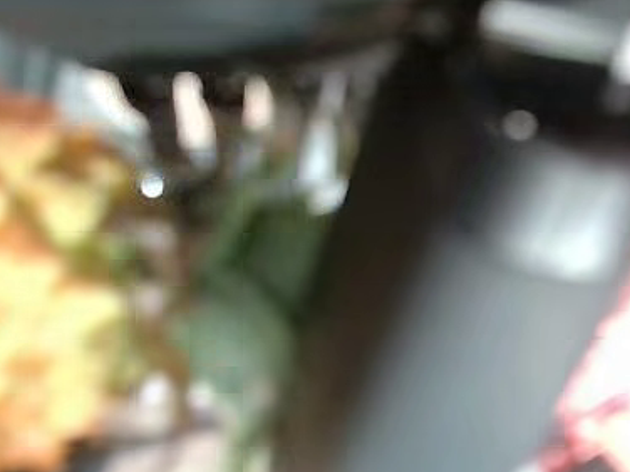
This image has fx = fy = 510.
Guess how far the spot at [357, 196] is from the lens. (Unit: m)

Approx. 0.067 metres.

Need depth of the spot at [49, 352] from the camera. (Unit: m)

Approx. 0.113 metres.

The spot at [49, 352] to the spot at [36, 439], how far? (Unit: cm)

Approx. 2.2 centimetres.

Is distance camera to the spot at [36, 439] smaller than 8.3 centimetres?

Nope.

